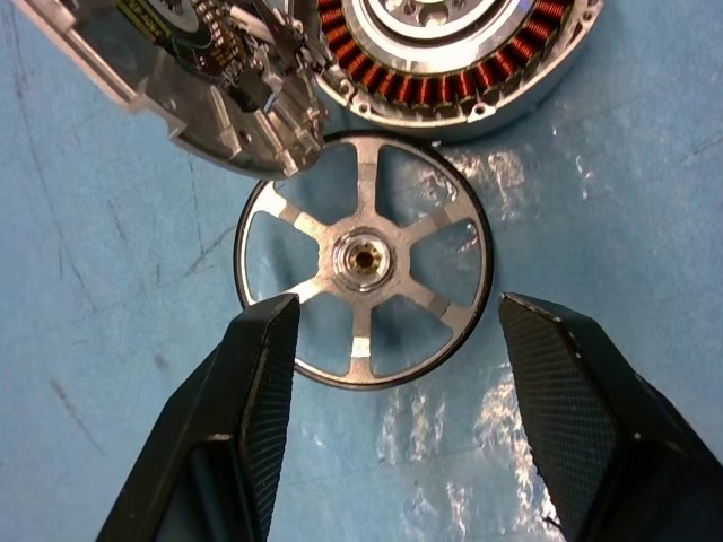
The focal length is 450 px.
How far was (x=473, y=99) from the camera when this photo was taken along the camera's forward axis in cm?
12.6

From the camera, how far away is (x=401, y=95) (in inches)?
5.19

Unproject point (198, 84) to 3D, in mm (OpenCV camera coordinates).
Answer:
(-37, -42, 98)

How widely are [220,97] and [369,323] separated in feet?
0.278

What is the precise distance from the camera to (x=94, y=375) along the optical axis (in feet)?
0.704

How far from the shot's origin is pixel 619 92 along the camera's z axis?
0.140 meters

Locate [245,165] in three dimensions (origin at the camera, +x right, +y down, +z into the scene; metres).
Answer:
(-0.029, -0.027, 0.110)

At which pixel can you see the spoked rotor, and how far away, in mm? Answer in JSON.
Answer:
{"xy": [364, 260], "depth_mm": 153}

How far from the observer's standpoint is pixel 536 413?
87mm

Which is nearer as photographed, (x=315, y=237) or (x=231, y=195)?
(x=315, y=237)

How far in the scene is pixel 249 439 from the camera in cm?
6.3

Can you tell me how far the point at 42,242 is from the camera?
0.217 m

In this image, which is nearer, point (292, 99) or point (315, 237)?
point (292, 99)

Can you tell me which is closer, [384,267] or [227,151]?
[227,151]

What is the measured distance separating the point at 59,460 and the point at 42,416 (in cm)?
2.5

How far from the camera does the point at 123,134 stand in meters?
0.196

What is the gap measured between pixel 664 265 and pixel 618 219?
0.065 feet

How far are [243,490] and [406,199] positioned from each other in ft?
0.386
